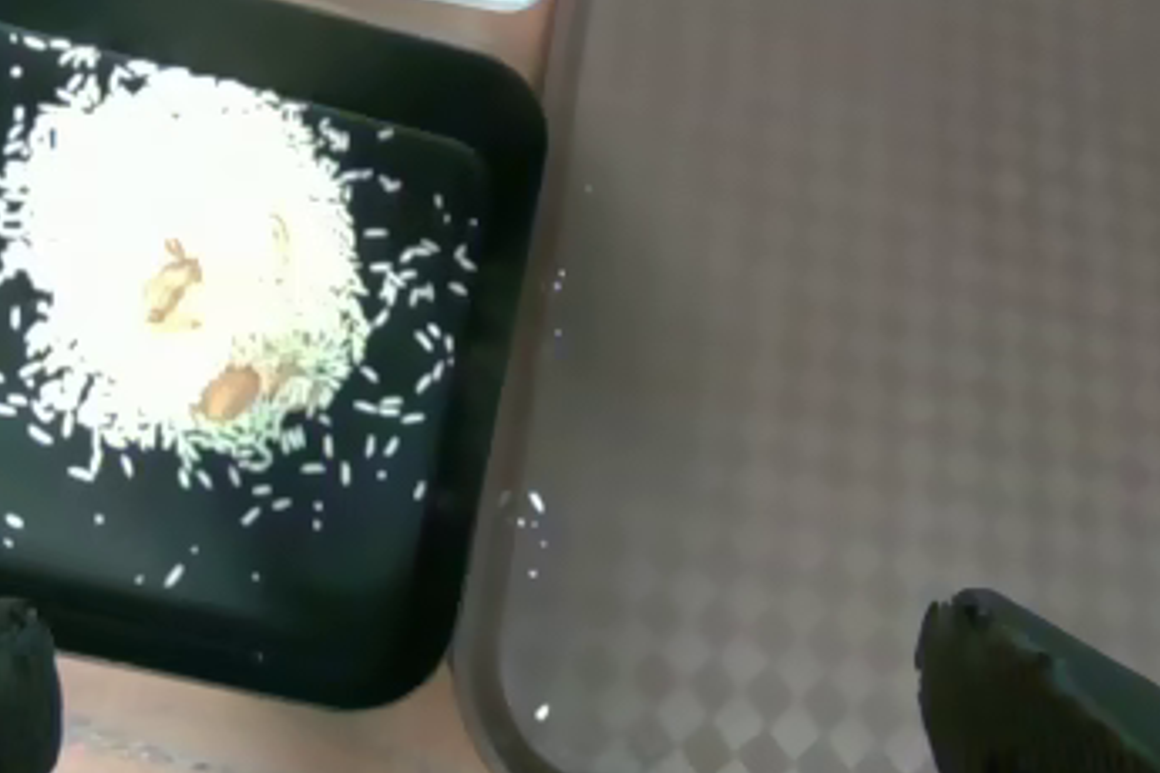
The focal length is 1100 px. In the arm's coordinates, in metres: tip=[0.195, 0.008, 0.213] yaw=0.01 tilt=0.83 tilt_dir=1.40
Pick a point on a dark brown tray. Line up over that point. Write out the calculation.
Dark brown tray: pixel (933, 334)
Going straight down, the gripper lands at: (317, 668)
Gap right in the image ≈ 0.200 m
Gap up in the image ≈ 0.109 m
Image right, in the arm's axes = (cos(yaw), sin(yaw)) = (cos(0.01), sin(0.01)) = (1.000, 0.010)
Image up, in the arm's axes = (-sin(yaw), cos(yaw)) = (-0.010, 1.000)
Move = gap right · image right + gap up · image up = 0.200 · (1.000, 0.010) + 0.109 · (-0.010, 1.000) = (0.199, 0.111) m
New position = tip + move = (0.195, 0.008) + (0.199, 0.111) = (0.394, 0.119) m
Distance to move = √(0.199² + 0.111²) = 0.228 m
Lined up already (within 0.02 m)? 0.228 ≥ 0.02, so no
